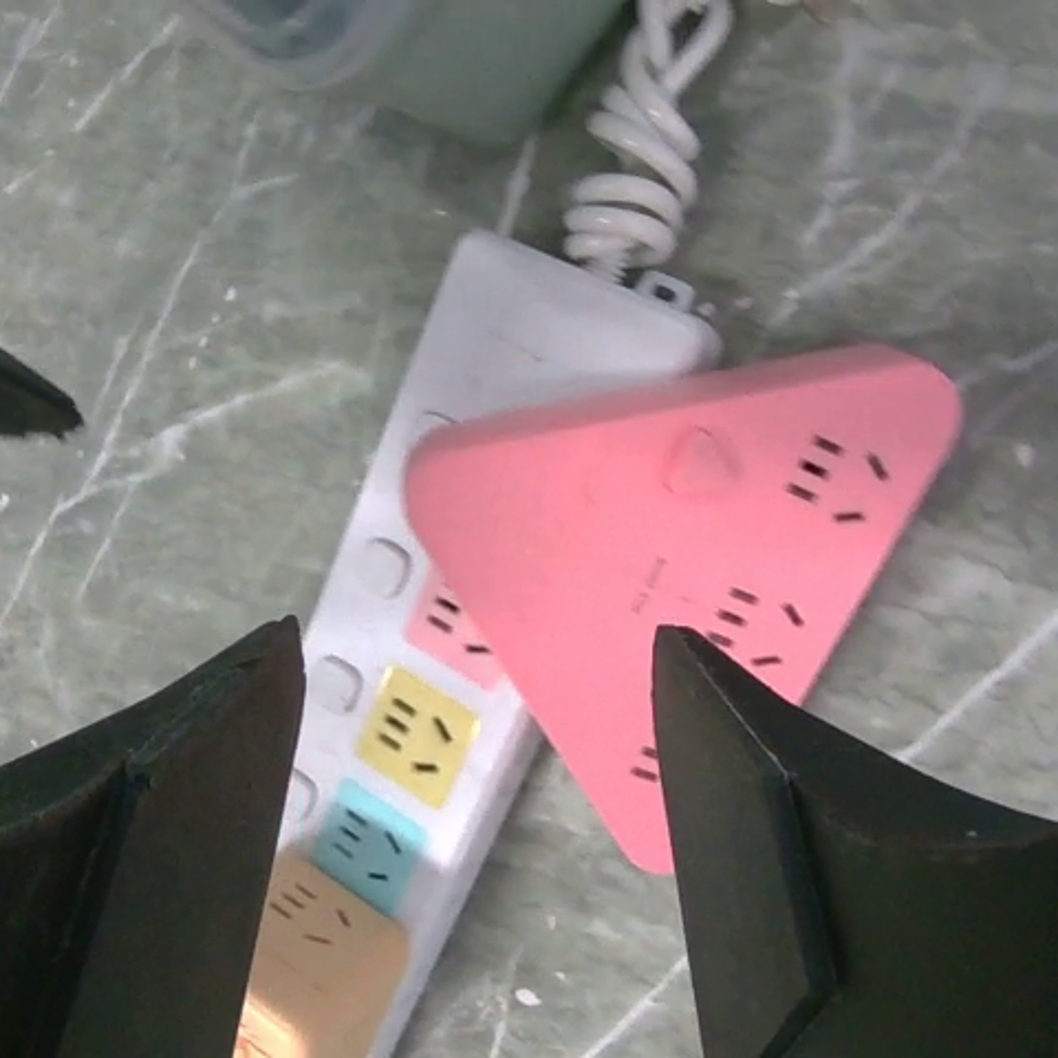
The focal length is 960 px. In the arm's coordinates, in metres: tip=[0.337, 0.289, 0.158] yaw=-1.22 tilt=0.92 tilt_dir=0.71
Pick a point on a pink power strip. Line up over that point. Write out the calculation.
Pink power strip: at (695, 501)
Spot straight below the gripper: (658, 587)
Offset right in the picture ≈ 0.010 m
Offset up in the picture ≈ 0.021 m
Picture right, in the arm's axes = (cos(yaw), sin(yaw)) = (cos(-1.22), sin(-1.22)) = (0.344, -0.939)
Picture up, in the arm's axes = (-sin(yaw), cos(yaw)) = (0.939, 0.344)
Move = offset right · picture right + offset up · picture up = 0.010 · (0.344, -0.939) + 0.021 · (0.939, 0.344) = (0.023, -0.002) m
Goal = tip + move = (0.337, 0.289) + (0.023, -0.002) = (0.360, 0.287) m
Length of the move = √(0.023² + (-0.002)²) = 0.023 m
Lined up before moving (within 0.02 m)? 0.023 ≥ 0.02, so no
